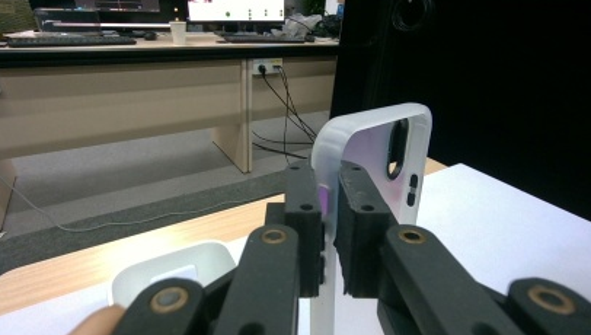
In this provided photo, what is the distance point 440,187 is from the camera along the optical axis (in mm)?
518

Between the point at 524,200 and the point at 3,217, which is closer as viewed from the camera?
the point at 524,200

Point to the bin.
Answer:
(169, 271)

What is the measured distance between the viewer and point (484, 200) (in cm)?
47.0

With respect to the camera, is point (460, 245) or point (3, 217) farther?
point (3, 217)

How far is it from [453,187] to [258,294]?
525mm

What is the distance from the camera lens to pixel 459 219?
0.44m

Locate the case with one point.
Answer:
[370, 136]

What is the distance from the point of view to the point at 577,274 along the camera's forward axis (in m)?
0.34

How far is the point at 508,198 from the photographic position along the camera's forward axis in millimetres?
464

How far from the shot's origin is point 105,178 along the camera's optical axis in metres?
1.46

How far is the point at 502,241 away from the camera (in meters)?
0.40

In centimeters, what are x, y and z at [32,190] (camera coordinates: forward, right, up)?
(130.5, -108.8, -9.4)

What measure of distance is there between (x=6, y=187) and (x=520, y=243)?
161.4cm

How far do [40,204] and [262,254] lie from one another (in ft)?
5.33

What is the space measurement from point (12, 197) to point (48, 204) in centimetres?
11.9

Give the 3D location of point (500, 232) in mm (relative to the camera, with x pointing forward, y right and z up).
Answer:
(409, 267, -85)

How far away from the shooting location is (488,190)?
491 millimetres
